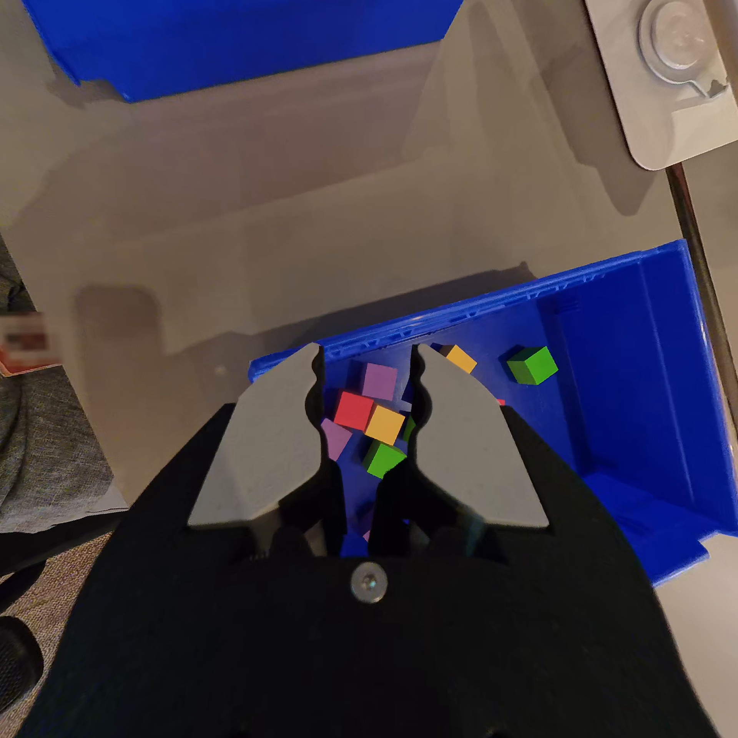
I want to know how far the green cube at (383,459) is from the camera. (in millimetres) 244 mm
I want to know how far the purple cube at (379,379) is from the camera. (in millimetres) 243 mm
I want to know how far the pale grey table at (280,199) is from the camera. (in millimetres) 251 mm
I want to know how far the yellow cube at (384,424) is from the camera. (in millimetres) 244 mm
